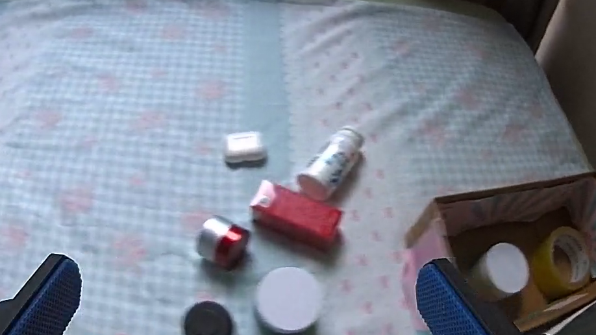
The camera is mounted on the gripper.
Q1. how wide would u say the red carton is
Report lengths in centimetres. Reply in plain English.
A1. It's about 5.7 centimeters across.

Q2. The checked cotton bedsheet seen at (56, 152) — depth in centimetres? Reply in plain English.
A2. 52.9 centimeters or so.

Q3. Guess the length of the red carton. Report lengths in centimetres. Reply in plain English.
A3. It measures roughly 10.9 centimeters.

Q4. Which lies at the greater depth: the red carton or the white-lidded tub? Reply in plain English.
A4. It would be the red carton.

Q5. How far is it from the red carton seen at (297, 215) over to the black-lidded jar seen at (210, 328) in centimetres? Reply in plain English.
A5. They're about 16.6 centimeters apart.

